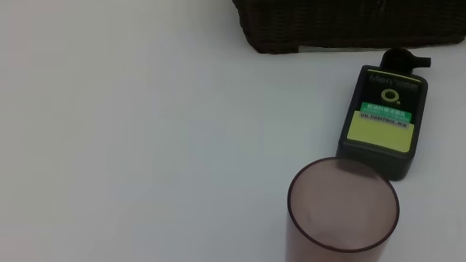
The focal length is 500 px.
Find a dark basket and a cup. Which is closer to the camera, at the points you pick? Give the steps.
Dark basket: at (421, 3), depth ≈ 48.7 cm
Cup: at (344, 208), depth ≈ 36.3 cm
Comparison: 36.3 < 48.7
Closer: cup
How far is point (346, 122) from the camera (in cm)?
43.3
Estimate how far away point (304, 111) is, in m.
0.49
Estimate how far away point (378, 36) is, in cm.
52.7
